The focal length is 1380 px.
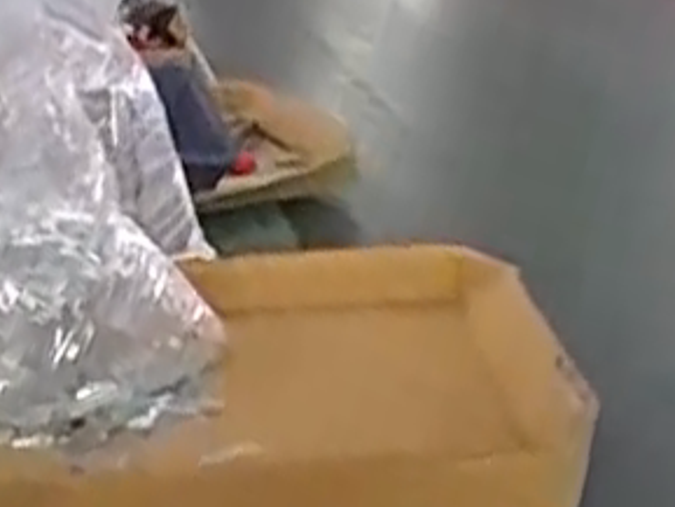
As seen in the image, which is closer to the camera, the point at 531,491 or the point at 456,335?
the point at 531,491

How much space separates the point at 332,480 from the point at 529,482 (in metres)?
0.074

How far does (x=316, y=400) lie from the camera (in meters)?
0.626

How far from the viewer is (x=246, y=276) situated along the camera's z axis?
0.694 m

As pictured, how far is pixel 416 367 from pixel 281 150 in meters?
0.351

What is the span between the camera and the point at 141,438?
574 millimetres

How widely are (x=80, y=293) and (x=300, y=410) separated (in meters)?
0.131

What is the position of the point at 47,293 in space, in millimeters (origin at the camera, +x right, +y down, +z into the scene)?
(-114, 16, 538)

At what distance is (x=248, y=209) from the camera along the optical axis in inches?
32.69

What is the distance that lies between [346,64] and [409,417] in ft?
2.486

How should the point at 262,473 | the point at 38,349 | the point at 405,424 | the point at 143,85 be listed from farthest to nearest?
the point at 143,85 > the point at 405,424 > the point at 38,349 > the point at 262,473

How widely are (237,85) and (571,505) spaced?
1.848 feet

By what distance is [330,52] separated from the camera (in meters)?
1.346

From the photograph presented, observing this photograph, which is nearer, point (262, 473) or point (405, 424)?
point (262, 473)

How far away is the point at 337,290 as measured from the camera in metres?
0.689

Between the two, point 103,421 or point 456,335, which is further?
point 456,335

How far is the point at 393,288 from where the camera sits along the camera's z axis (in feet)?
2.233

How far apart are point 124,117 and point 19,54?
3.01 inches

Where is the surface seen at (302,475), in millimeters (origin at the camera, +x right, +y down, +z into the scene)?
(-12, 75, 470)

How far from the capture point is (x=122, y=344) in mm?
547

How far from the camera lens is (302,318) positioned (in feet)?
2.189

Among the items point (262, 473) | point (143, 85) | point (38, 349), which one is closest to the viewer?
point (262, 473)

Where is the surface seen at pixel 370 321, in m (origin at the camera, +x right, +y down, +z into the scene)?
(0.015, 0.032, 0.663)
